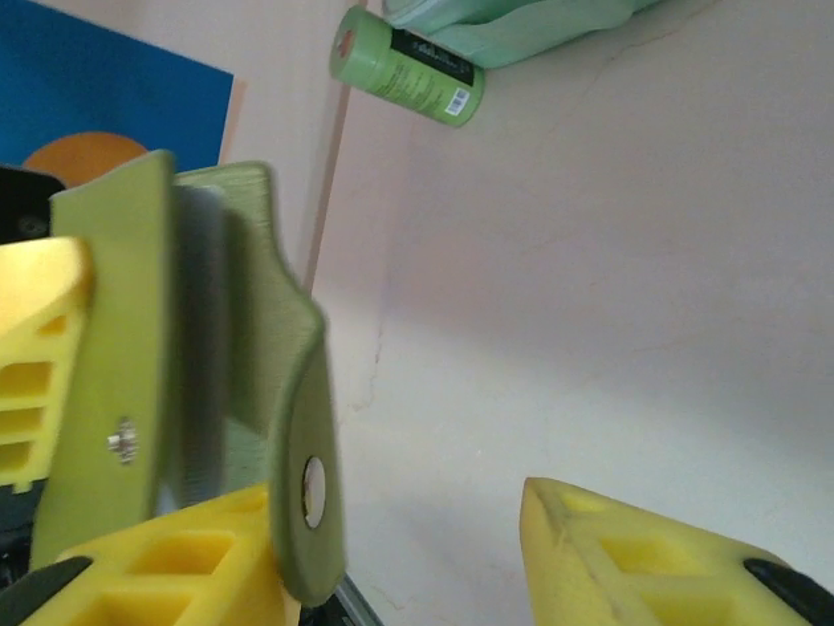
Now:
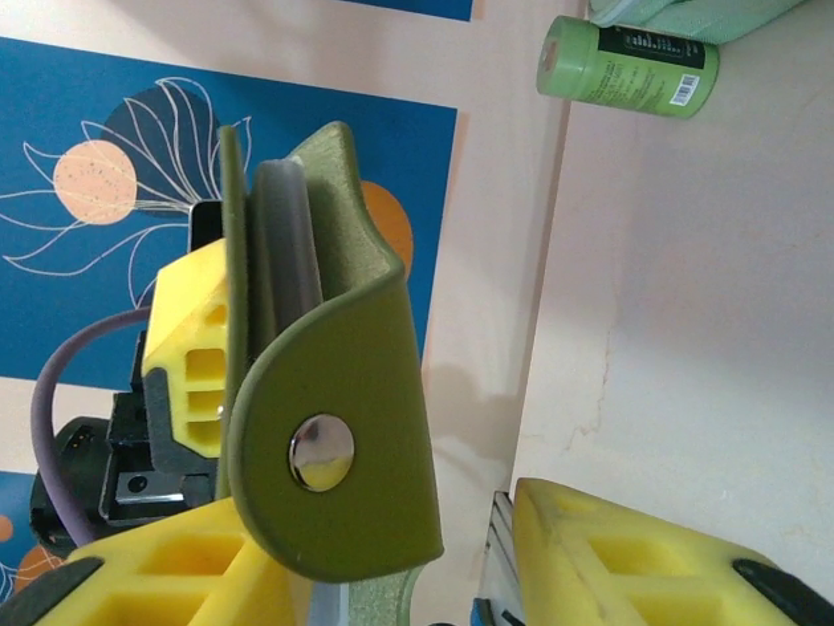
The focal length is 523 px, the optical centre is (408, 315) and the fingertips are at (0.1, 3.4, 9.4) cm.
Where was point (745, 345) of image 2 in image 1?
[498, 326]
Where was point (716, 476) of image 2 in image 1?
[472, 439]
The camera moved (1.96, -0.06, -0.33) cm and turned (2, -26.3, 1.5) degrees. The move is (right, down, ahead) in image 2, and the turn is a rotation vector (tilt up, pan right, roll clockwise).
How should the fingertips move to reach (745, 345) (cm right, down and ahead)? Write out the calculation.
Match in image 1: (498, 326)
Lens distortion: too large to triangulate
Depth: about 28.1 cm
Right of the camera: about 18.4 cm
Down from the camera: about 1.6 cm
Offset = (right, down, depth) - fingertips = (18.4, 1.6, 28.1) - (0.1, 3.4, 9.4) = (18.3, -1.8, 18.7) cm
Between the fingers? no
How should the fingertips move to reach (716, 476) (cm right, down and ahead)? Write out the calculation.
Match in image 1: (472, 439)
Lens distortion: too large to triangulate
Depth: about 28.9 cm
Right of the camera: about 17.3 cm
Down from the camera: about 9.0 cm
Offset = (right, down, depth) - fingertips = (17.3, 9.0, 28.9) - (0.1, 3.4, 9.4) = (17.2, 5.6, 19.5) cm
Between the fingers? no
